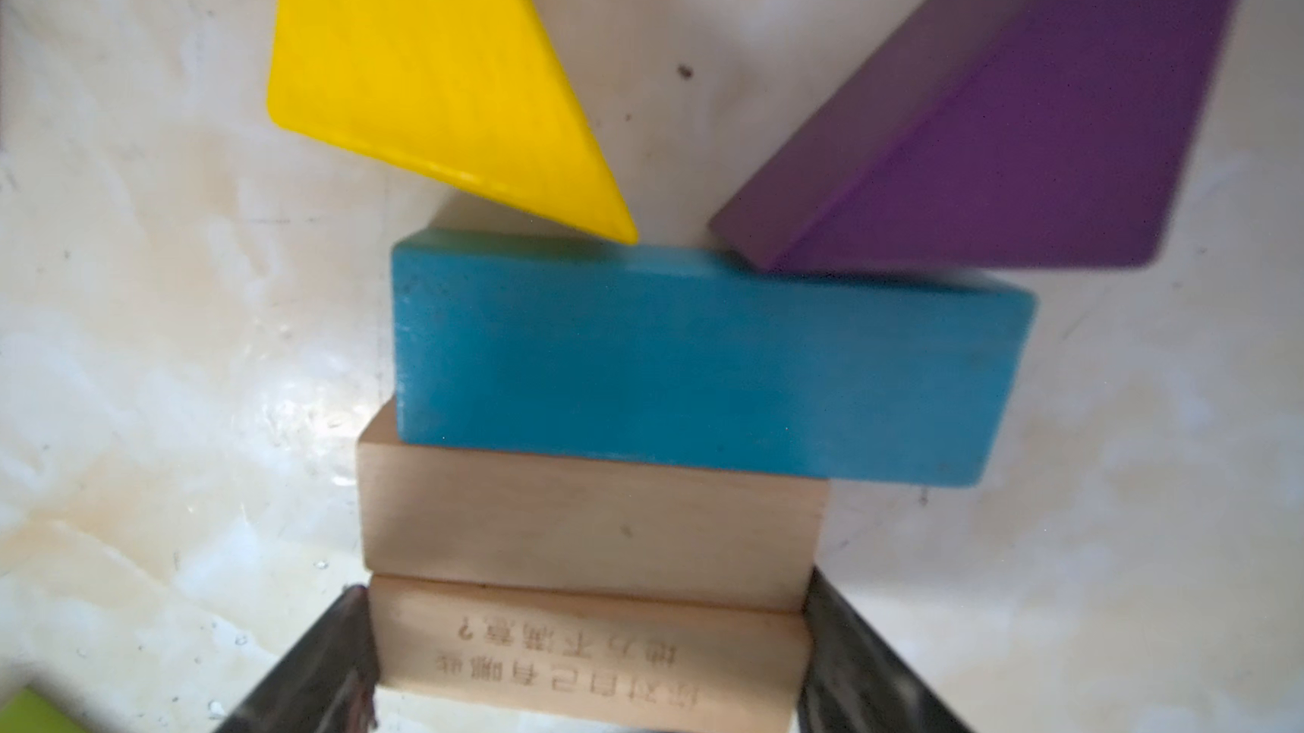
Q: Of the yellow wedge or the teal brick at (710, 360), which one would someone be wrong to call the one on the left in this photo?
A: The teal brick.
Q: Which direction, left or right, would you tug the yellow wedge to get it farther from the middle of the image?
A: Left.
